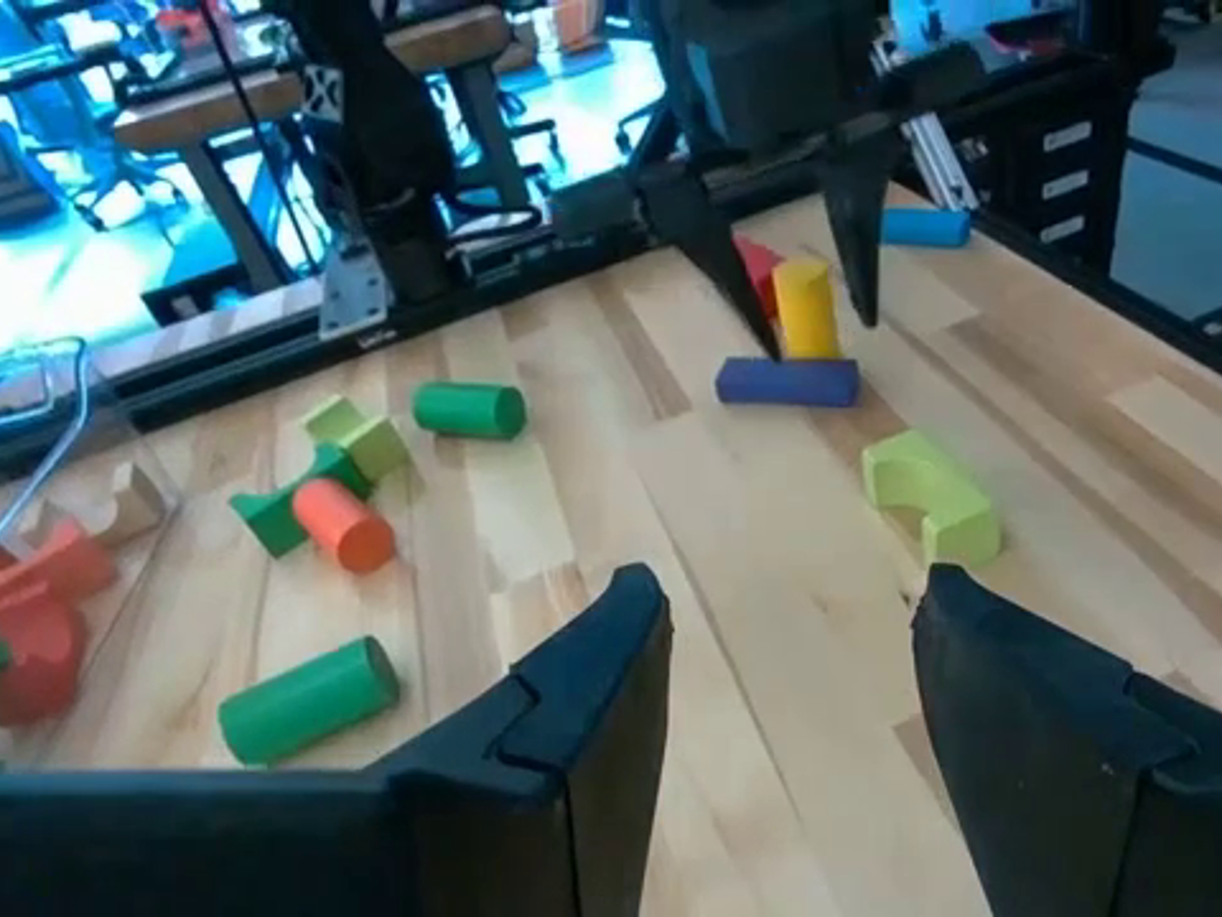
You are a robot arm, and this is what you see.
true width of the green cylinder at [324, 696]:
3 cm
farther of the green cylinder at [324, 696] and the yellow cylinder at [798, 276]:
the yellow cylinder
